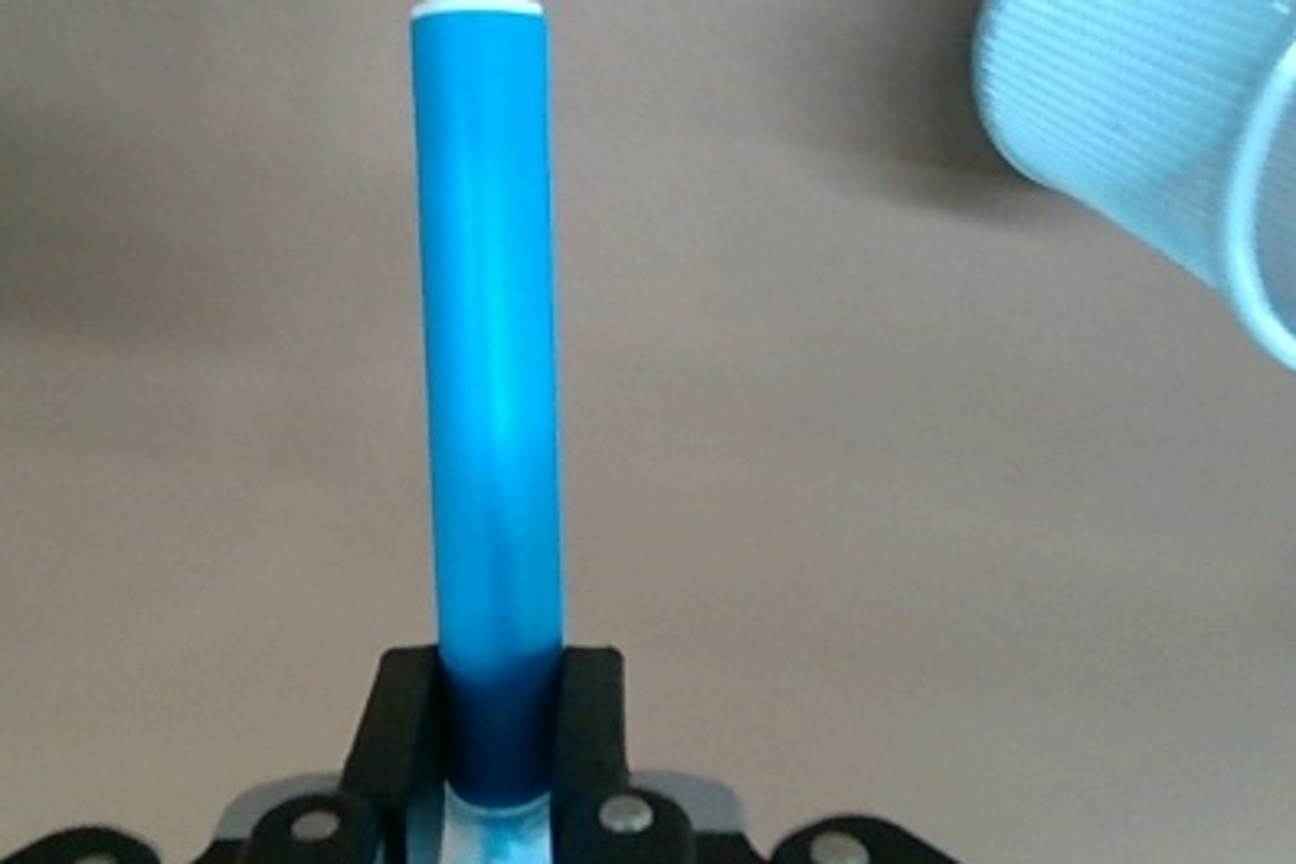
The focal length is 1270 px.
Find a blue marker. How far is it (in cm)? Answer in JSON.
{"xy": [479, 34], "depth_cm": 13.5}
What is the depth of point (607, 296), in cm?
30.3
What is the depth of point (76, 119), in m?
0.261
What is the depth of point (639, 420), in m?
0.320
